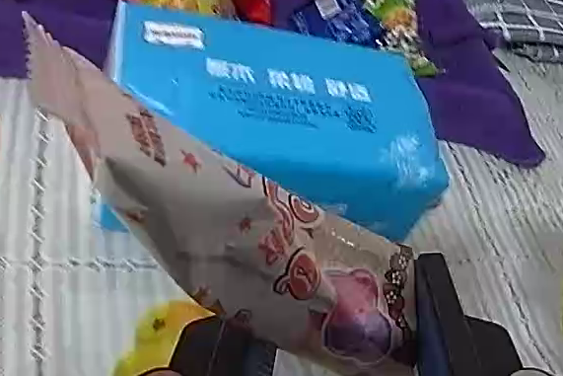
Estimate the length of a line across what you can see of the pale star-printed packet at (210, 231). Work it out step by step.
True size ≈ 2.1 cm
Opposite edges: (179, 285), (248, 169)
Size in the image = √((248 − 179)² + (285 − 169)²) = 135 px
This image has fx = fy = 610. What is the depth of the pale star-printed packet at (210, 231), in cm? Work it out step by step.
Distance from the camera = focal length × true size / size in the image = 610 × 2.1 / 135 = 9.5 cm
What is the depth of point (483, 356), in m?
0.09
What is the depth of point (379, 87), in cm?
29.3
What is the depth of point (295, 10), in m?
0.40
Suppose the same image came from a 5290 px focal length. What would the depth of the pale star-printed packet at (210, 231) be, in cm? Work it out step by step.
Distance from the camera = focal length × true size / size in the image = 5290 × 2.1 / 135 = 82.3 cm
